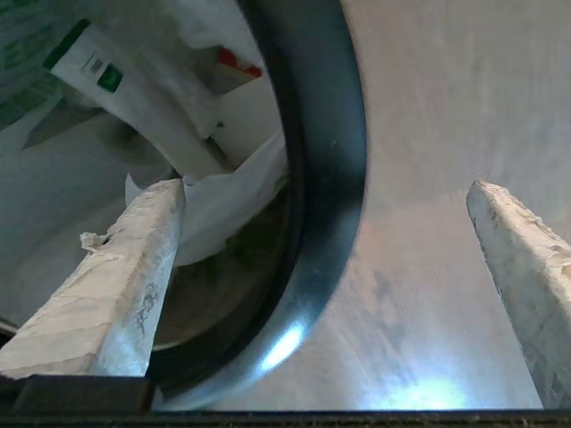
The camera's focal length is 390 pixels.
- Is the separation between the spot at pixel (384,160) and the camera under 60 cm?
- yes
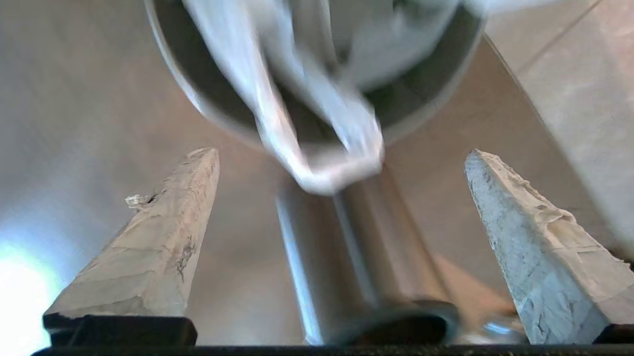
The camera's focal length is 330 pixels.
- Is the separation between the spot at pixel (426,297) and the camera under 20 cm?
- no
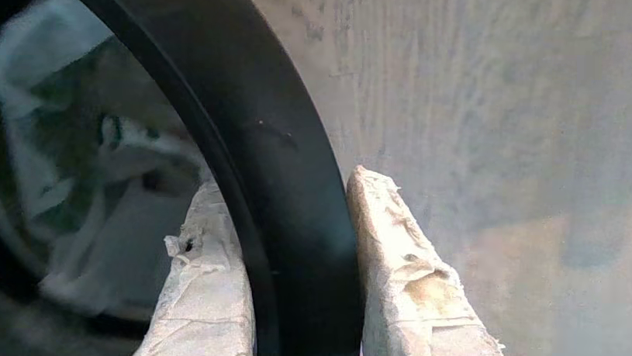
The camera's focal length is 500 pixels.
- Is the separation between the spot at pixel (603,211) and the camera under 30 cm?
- no
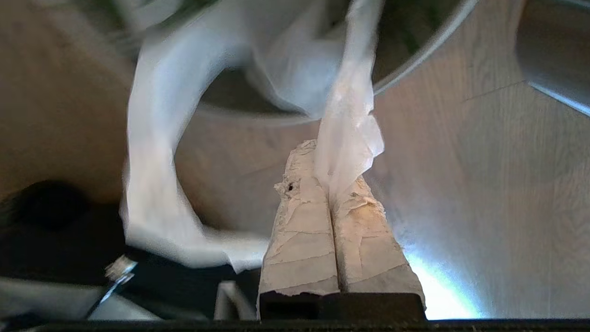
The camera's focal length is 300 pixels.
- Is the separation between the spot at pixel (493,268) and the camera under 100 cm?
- yes
